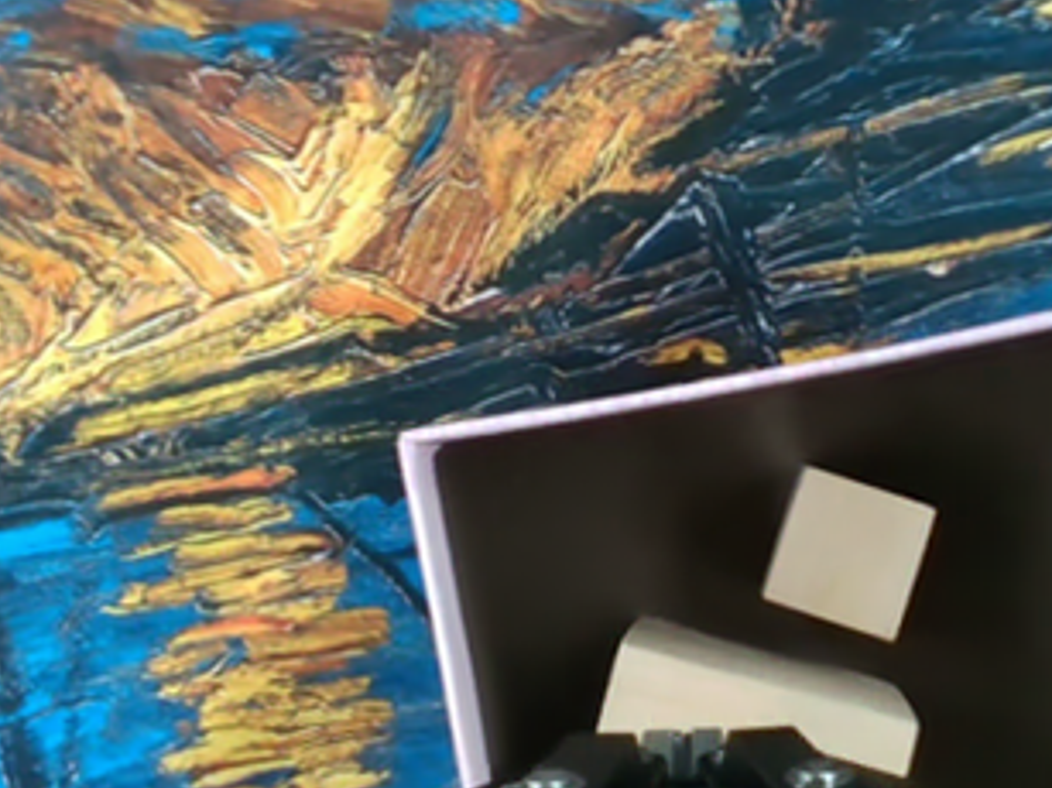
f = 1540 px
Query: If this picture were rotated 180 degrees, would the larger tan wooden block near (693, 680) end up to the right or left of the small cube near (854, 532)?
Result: Right
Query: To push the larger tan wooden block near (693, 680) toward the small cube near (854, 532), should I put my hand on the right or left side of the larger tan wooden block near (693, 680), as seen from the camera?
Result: Left
